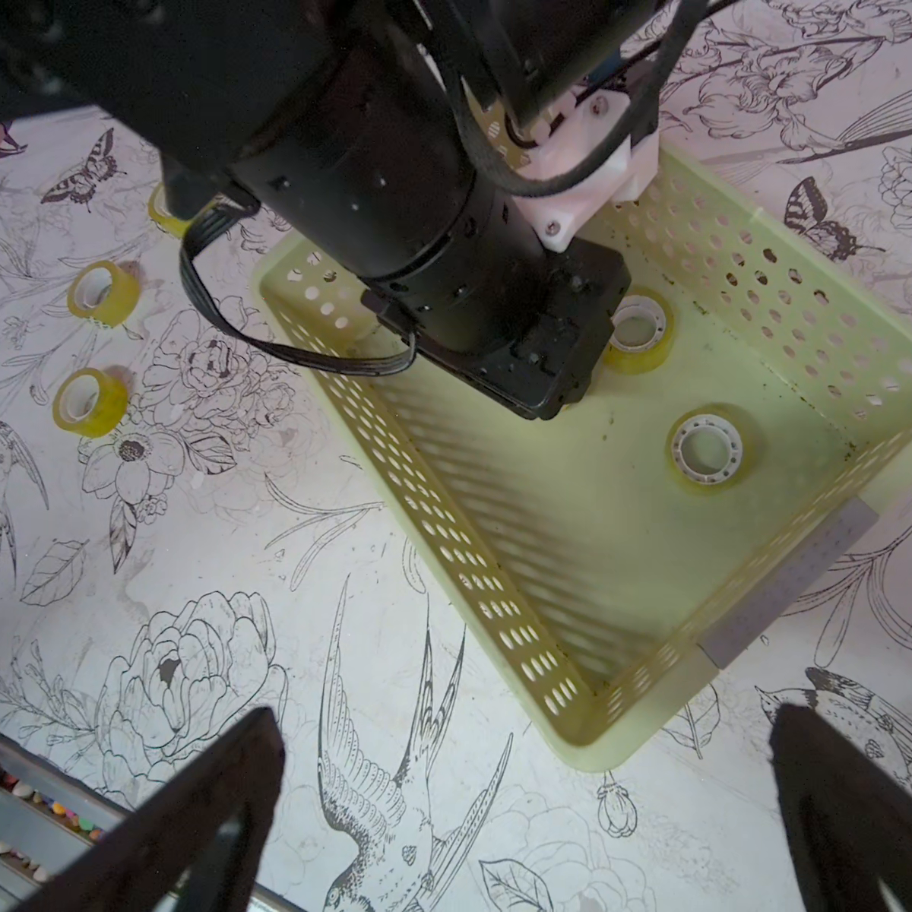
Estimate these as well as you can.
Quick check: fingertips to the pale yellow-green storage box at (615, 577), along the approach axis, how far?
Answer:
Something like 16 cm.
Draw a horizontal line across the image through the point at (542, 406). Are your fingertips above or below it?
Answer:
In the image, the fingertips are below the point at (542, 406).
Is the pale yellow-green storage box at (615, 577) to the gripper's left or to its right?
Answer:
My answer: right.
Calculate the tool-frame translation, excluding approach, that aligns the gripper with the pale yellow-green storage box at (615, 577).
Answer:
It's 5 cm to the right and 10 cm down.
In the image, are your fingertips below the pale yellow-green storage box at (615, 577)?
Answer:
Yes.
